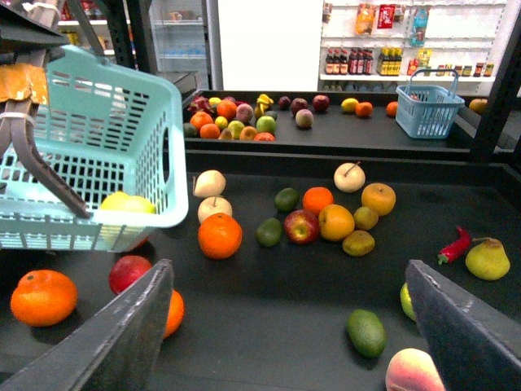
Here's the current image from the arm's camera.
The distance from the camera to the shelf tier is 0.581 m.
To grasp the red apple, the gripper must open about 0.078 m.
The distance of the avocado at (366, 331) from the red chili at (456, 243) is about 0.371 m.
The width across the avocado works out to 0.059 m.
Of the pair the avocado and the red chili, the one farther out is the red chili.
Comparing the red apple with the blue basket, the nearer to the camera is the red apple.
